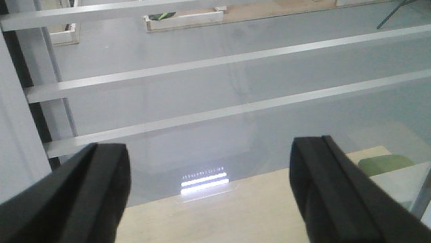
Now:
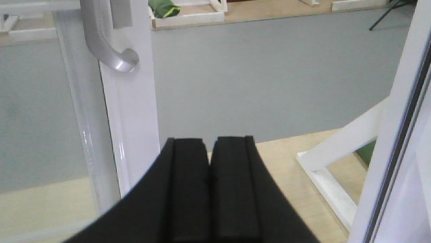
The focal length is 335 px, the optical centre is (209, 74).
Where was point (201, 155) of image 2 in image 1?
on the gripper
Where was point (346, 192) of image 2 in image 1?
hidden
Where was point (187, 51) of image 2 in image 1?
[185, 58]
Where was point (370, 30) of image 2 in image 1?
[377, 28]
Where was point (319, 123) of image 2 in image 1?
hidden
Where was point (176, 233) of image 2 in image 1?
on the gripper
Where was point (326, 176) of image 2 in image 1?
hidden
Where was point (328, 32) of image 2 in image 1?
[334, 32]
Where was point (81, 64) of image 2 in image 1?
hidden
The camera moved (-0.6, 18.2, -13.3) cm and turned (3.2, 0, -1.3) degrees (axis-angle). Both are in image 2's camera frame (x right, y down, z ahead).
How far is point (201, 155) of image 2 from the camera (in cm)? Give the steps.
Match in image 1: it moves with the camera, so can't triangulate
Estimated depth ≈ 10.2 cm
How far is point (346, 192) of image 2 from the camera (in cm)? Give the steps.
Match in image 1: hidden, so can't triangulate
Estimated depth ≈ 123.3 cm
